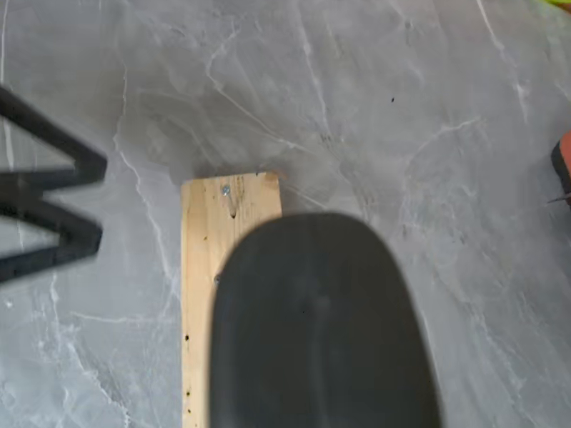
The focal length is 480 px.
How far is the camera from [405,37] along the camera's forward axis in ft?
1.585

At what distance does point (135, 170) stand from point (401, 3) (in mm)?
322

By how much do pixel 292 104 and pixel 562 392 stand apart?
313 mm

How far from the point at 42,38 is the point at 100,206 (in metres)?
0.186

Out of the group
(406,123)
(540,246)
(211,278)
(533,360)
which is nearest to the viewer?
(211,278)

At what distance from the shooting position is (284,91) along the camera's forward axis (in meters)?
0.462

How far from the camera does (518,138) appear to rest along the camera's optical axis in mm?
450

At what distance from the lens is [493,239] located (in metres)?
0.421

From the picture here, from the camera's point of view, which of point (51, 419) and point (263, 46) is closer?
point (51, 419)

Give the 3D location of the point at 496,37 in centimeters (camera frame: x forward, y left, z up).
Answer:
(48.6, -22.6, 17.6)

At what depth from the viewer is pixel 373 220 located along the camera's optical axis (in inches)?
16.69

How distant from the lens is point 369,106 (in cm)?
45.8

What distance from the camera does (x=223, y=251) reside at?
37.3 centimetres

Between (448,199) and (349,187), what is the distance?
0.089 metres

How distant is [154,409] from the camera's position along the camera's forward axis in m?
0.380

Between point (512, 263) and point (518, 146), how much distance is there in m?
0.108

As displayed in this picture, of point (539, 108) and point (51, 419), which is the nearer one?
point (51, 419)

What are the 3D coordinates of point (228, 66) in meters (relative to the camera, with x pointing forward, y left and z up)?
(0.469, 0.057, 0.139)

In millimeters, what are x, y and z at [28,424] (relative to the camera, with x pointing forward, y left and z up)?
(376, 182, -135)

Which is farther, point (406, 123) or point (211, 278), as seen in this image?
point (406, 123)

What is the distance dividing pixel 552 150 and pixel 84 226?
422 millimetres

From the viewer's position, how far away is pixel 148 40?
0.476m

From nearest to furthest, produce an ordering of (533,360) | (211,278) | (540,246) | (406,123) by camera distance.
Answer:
(211,278) < (533,360) < (540,246) < (406,123)
